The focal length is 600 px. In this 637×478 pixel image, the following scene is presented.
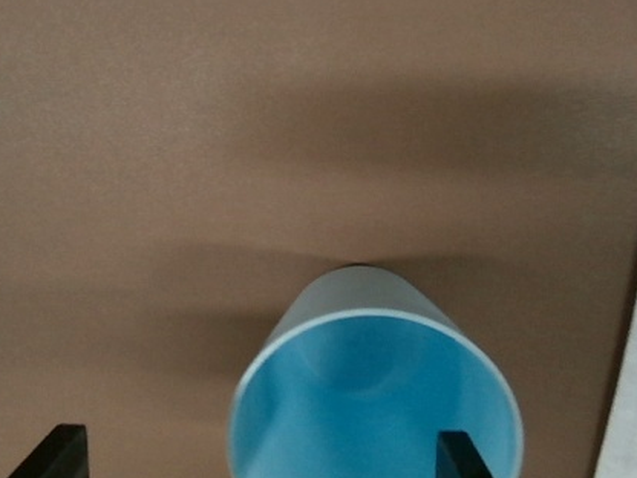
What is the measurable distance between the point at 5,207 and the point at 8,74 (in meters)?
0.051

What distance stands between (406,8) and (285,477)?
0.163 meters

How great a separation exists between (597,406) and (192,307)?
167mm

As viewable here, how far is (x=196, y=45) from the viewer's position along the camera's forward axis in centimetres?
21.5

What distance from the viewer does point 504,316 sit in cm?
23.3

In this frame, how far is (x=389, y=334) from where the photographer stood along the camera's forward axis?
0.771ft

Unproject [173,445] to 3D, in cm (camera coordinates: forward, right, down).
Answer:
(24.8, -6.1, 8.7)

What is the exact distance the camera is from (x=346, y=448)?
21.0cm

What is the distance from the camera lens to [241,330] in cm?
23.7

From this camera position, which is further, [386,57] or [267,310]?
[267,310]

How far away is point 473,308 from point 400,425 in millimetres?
53

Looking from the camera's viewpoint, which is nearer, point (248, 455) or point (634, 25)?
point (248, 455)

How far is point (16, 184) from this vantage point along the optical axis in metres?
0.227

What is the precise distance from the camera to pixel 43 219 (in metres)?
0.230

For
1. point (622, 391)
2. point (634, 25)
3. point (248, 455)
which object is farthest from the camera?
point (622, 391)

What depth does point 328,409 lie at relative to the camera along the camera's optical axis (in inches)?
8.97

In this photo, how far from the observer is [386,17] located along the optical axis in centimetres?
21.2

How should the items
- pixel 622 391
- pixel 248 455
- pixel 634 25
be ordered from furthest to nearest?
pixel 622 391, pixel 634 25, pixel 248 455

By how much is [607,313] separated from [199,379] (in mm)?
163

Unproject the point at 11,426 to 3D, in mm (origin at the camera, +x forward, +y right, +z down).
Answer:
(248, -131, 80)

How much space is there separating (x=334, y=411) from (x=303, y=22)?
0.477 ft

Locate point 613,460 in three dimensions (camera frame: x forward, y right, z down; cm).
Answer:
(24.3, 11.9, 9.0)
